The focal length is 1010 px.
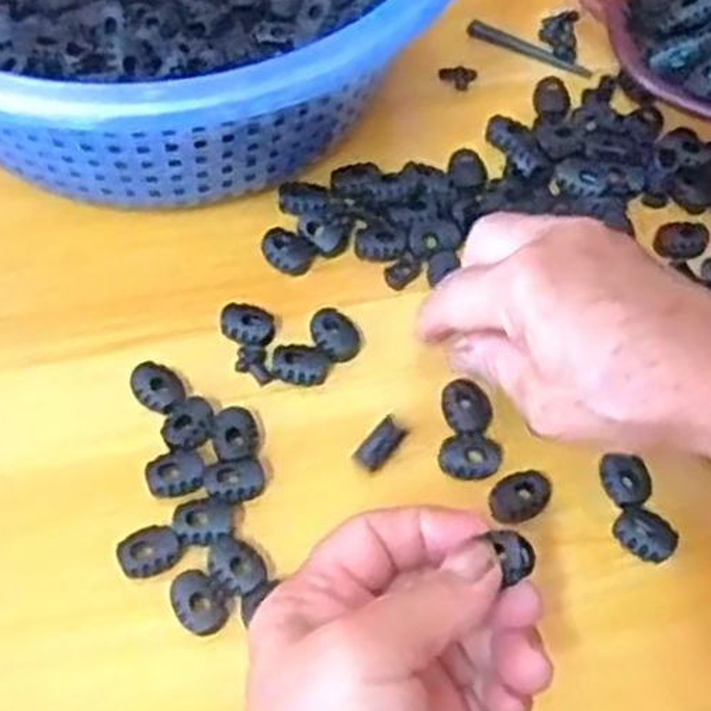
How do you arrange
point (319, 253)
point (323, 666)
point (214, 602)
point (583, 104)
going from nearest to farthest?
1. point (323, 666)
2. point (214, 602)
3. point (319, 253)
4. point (583, 104)

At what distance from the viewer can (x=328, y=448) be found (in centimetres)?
38.9

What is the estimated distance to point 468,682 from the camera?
31.3 centimetres

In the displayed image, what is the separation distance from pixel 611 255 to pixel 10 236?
249 millimetres

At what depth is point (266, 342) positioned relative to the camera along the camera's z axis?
40.1 centimetres

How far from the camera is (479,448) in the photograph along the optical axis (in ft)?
1.254

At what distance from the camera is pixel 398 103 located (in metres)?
0.476

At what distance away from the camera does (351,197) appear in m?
0.436

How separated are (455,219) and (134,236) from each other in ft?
0.449

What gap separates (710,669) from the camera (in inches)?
14.08

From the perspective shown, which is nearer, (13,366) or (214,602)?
(214,602)

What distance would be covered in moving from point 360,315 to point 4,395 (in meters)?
0.144

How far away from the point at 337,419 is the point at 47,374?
115mm

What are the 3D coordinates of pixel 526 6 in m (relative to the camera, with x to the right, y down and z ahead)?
(0.087, -0.178, 0.516)

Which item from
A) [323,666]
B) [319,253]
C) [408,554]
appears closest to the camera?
[323,666]

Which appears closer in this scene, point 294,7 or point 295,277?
point 295,277

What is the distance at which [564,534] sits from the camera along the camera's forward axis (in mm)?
371

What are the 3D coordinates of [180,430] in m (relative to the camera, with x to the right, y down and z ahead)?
(-0.066, 0.028, 0.376)

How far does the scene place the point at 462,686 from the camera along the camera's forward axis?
0.312 meters

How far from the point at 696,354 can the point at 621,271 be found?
0.035 metres

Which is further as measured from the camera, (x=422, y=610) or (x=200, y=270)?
(x=200, y=270)

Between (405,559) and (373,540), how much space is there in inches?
0.49

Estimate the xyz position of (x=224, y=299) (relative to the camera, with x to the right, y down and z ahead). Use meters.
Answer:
(-0.054, -0.023, 0.411)
